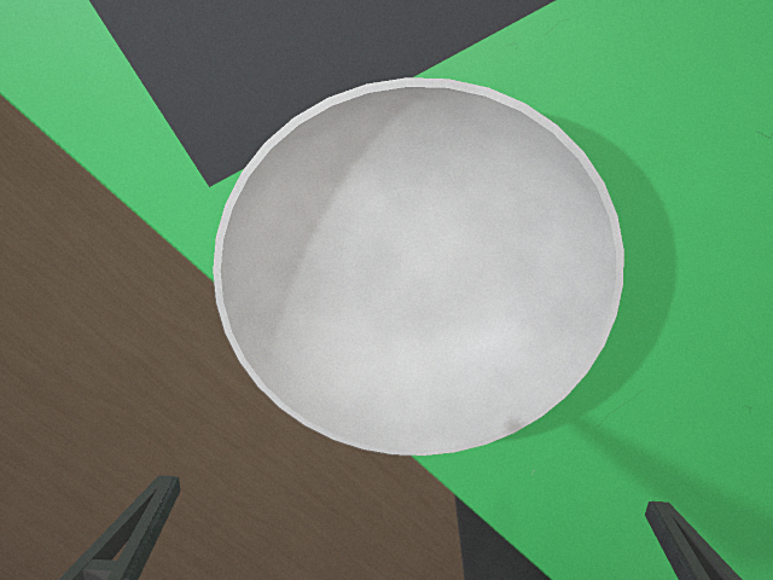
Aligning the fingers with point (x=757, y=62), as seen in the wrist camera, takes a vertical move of nine centimetres up.
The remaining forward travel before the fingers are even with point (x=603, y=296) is twelve centimetres.
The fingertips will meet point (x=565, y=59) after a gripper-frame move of seven centimetres to the right, nine centimetres up and sixteen centimetres forward.
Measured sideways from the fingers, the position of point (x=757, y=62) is fifteen centimetres to the right.
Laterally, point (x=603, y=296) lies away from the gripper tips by eight centimetres to the right.
